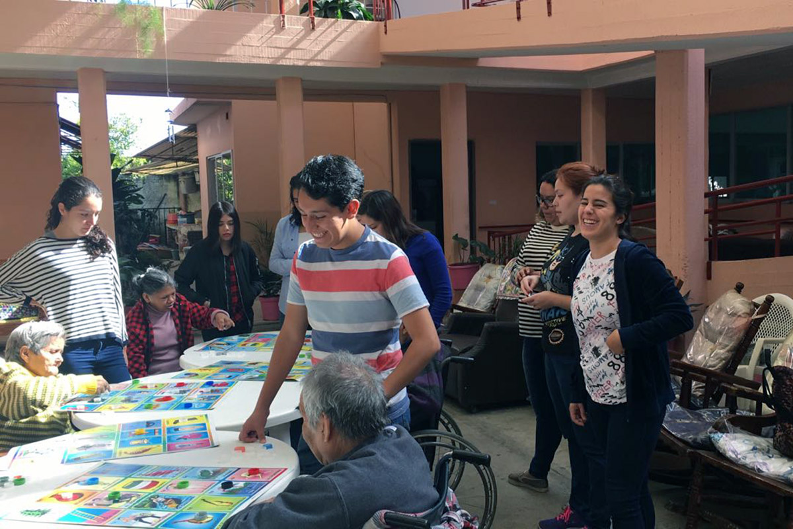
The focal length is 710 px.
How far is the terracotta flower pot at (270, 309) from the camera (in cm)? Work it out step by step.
Endpoints: (269, 296), (269, 321)
Real size ≈ 32.1 cm
Size in the image = 321 − 296 = 25 px
Depth = focal length × real size ÷ size in the image = 710 × 32.1 ÷ 25 = 911.6 cm
